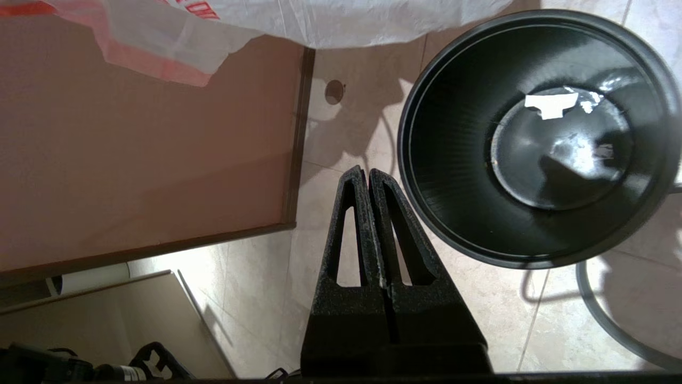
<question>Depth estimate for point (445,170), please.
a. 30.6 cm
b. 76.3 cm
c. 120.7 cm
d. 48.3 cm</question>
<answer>d.</answer>
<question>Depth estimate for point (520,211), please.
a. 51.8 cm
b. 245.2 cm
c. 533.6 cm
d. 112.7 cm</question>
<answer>a.</answer>
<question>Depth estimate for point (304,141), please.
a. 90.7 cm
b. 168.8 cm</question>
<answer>a.</answer>
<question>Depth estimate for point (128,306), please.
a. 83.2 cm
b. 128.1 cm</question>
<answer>b.</answer>
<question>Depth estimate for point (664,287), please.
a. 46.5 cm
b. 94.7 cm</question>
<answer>a.</answer>
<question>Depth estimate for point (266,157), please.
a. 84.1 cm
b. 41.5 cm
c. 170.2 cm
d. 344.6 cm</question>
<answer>a.</answer>
